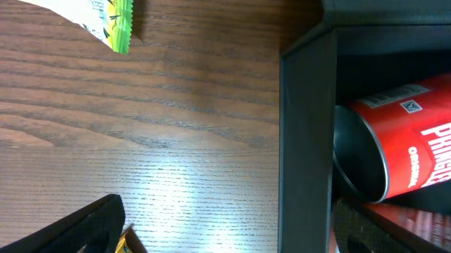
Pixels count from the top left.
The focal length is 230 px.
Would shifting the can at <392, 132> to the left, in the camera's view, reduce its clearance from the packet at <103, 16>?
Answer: yes
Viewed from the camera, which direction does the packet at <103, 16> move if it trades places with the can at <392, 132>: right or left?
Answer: right
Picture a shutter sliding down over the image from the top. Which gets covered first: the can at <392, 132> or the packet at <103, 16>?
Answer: the packet
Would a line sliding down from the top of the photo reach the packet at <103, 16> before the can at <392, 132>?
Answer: yes
